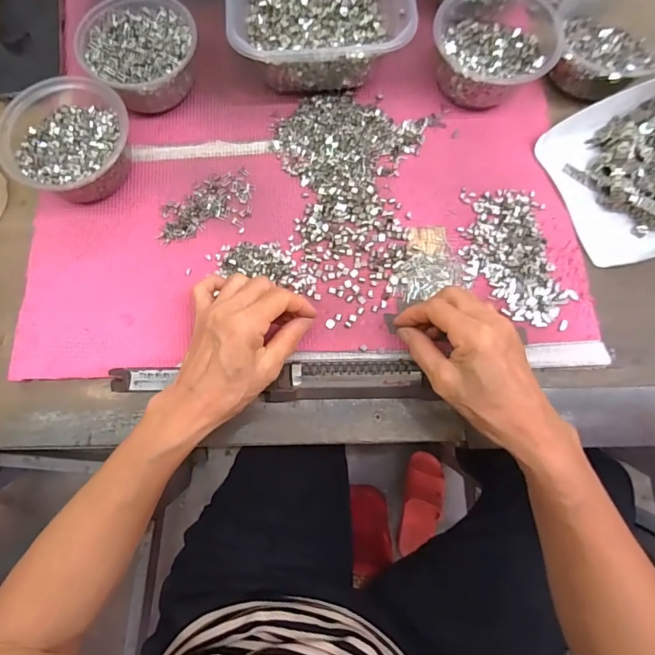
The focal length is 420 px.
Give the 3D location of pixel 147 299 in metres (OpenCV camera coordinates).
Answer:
(-0.169, -0.027, 0.376)

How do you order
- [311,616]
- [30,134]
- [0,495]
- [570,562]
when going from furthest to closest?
[0,495]
[311,616]
[30,134]
[570,562]

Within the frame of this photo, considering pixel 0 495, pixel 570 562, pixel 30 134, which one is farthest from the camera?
pixel 0 495

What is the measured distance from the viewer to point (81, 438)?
357 millimetres

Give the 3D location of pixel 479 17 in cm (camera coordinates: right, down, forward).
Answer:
(15.7, -32.5, 43.6)

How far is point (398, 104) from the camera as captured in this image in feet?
1.437

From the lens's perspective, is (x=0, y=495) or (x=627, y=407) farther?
(x=0, y=495)

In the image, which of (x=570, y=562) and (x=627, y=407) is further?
(x=627, y=407)

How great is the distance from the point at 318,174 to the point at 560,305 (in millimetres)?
254

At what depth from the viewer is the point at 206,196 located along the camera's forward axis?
398mm

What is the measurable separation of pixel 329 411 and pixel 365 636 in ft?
0.701

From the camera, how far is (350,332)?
383 mm

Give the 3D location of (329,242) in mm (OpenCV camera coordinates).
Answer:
(0, -82, 397)

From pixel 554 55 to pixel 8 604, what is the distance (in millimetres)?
620

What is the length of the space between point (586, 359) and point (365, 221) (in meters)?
0.229

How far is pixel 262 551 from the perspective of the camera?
20.78 inches

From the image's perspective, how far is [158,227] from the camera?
0.391 m

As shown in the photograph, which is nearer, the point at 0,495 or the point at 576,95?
the point at 576,95

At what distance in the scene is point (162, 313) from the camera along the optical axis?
373 mm

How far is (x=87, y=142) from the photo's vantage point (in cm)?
37.7

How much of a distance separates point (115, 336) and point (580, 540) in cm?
38.5

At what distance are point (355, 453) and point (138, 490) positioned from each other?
82.7 cm

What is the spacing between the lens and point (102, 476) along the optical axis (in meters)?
0.301
